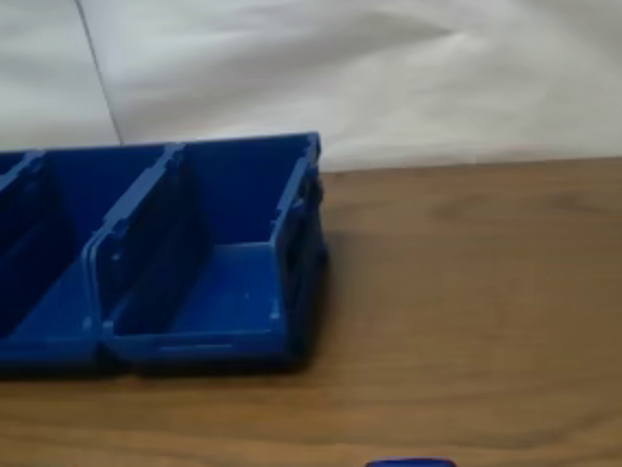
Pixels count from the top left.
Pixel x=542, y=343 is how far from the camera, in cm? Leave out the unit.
38
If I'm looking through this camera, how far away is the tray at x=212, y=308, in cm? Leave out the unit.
46
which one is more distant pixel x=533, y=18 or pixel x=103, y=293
pixel x=533, y=18
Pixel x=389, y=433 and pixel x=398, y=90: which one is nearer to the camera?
pixel x=389, y=433
